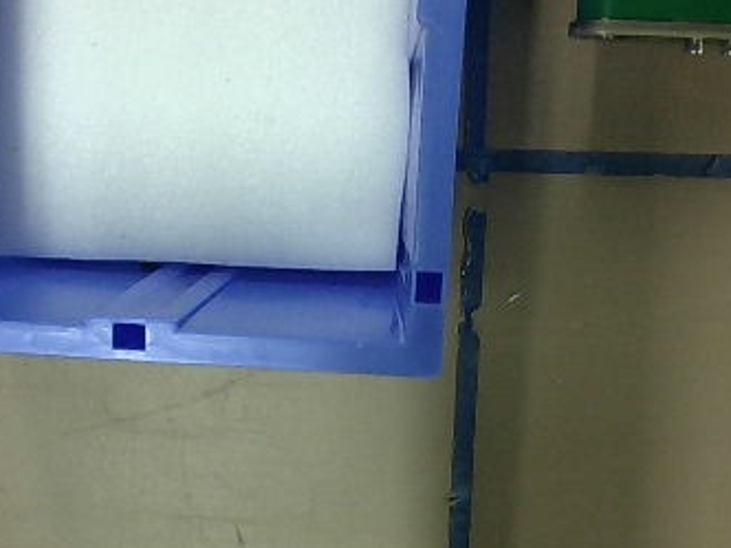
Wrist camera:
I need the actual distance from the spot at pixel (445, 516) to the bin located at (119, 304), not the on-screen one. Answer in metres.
About 0.201 metres, straight-line.

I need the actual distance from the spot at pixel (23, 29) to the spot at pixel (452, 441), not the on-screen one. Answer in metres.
About 0.257 metres, straight-line.

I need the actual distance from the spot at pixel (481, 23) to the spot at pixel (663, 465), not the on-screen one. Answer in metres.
About 0.219 metres, straight-line.

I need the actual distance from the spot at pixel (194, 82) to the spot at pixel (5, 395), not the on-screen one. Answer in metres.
About 0.175 metres, straight-line.

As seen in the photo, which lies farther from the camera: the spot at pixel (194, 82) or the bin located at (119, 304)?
The spot at pixel (194, 82) is the more distant one.

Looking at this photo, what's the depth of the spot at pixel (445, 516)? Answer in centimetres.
I'd say 48.0 centimetres.

